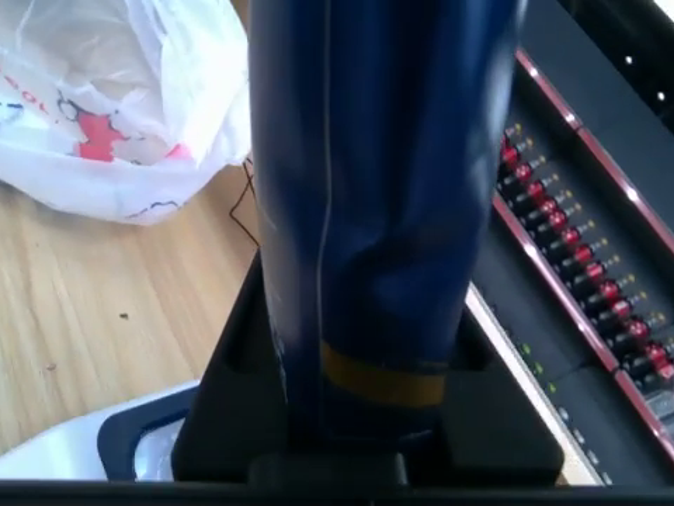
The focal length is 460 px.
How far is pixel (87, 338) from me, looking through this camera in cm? Pixel (87, 338) sits about 25.5 centimetres away.
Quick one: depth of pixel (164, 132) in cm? 38.6 centimetres, roughly.
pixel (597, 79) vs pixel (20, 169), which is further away It's pixel (597, 79).
